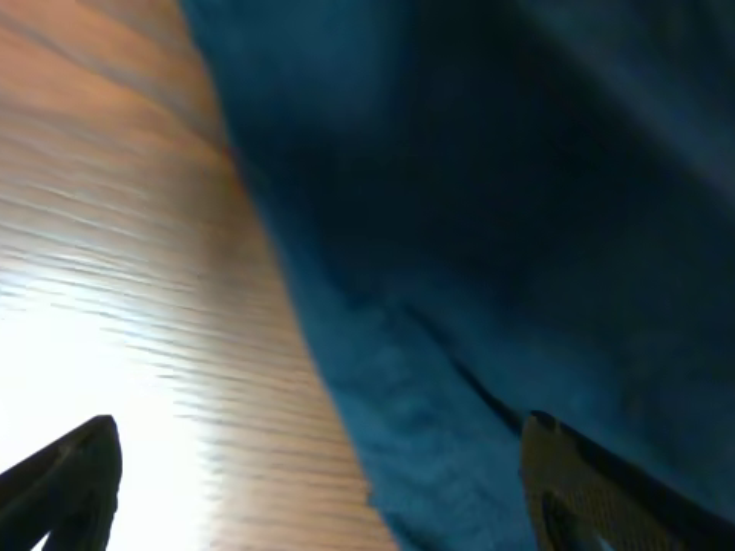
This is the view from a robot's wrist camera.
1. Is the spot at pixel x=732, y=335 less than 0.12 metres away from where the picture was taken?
No
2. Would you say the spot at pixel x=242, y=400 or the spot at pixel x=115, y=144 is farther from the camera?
spot at pixel x=242, y=400
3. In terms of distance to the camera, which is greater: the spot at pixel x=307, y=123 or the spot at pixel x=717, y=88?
spot at pixel x=717, y=88
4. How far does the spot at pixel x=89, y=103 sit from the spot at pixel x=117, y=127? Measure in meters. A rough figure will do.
0.01
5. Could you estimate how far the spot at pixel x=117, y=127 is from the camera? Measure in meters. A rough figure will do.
0.13
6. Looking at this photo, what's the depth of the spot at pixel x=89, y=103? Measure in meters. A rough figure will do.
0.12
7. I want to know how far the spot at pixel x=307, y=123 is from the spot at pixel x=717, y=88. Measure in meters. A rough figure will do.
0.14
